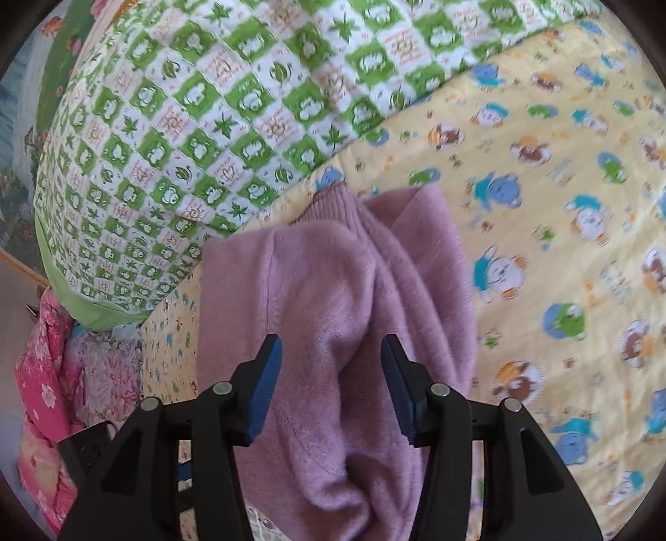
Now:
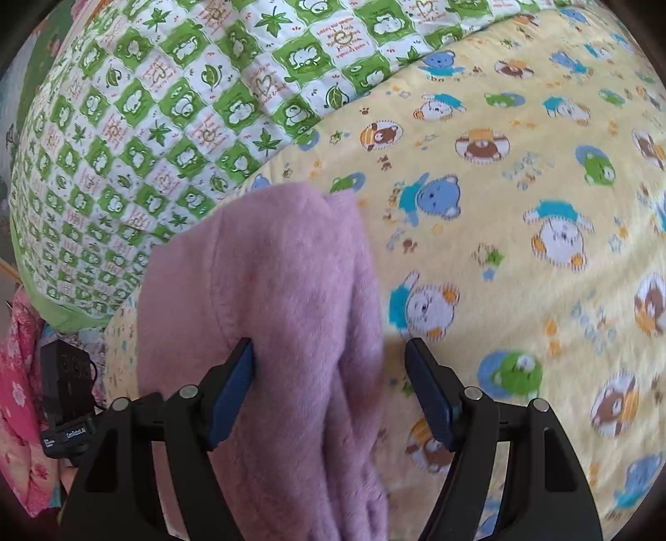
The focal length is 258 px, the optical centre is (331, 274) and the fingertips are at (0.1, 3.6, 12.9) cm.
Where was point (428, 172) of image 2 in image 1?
[494, 171]
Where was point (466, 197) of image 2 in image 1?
[524, 192]
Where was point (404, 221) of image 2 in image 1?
[480, 208]
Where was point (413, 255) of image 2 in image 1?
[489, 233]
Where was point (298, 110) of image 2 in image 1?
[365, 109]
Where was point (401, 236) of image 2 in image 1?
[480, 219]
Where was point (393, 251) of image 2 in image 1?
[475, 231]
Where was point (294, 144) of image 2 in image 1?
[362, 140]
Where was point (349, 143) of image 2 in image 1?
[417, 142]
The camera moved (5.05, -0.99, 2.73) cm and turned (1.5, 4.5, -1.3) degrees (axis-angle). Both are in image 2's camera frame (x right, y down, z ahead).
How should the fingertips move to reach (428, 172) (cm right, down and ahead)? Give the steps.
Match in image 1: (494, 171)
Lens distortion: too large to triangulate
Depth ≈ 13.1 cm
Right of the camera ≈ 5.5 cm
Down from the camera ≈ -5.8 cm
Offset = (right, down, depth) − fingertips = (5.5, -5.8, 13.1) − (0.1, 3.6, 12.9) = (5.4, -9.4, 0.2) cm
Would the fingertips close on that exact spot? no
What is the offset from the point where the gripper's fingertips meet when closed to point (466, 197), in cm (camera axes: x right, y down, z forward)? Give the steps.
Match in image 1: (524, 192)
Lens distortion: too large to triangulate
Depth ≈ 11.2 cm
Right of the camera ≈ 6.8 cm
Down from the camera ≈ -3.8 cm
Offset = (right, down, depth) − fingertips = (6.8, -3.8, 11.2) − (0.1, 3.6, 12.9) = (6.7, -7.4, -1.7) cm
Would the fingertips close on that exact spot? no
